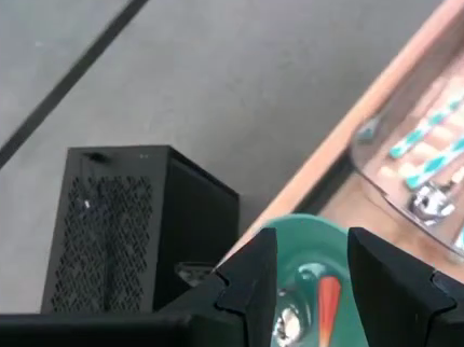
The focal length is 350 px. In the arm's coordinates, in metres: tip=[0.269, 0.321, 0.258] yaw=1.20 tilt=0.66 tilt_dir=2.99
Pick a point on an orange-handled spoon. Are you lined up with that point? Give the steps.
Orange-handled spoon: at (328, 283)
Where the gripper would land if it went straight down: (335, 274)
Offset right in the image: about -0.007 m
Offset up in the image: about -0.009 m
Image right, in the arm's axes = (cos(yaw), sin(yaw)) = (cos(1.20), sin(1.20)) = (0.362, 0.932)
Image up, in the arm's axes = (-sin(yaw), cos(yaw)) = (-0.932, 0.362)
Move = offset right * image right + offset up * image up = -0.007 * (0.362, 0.932) + (-0.009) * (-0.932, 0.362) = (0.006, -0.010) m
New position = tip + move = (0.269, 0.321) + (0.006, -0.010) = (0.275, 0.311) m
Distance to move = sqrt(0.006^2 + (-0.010)^2) = 0.012 m
Lined up (within 0.02 m)? 0.012 < 0.02, so yes
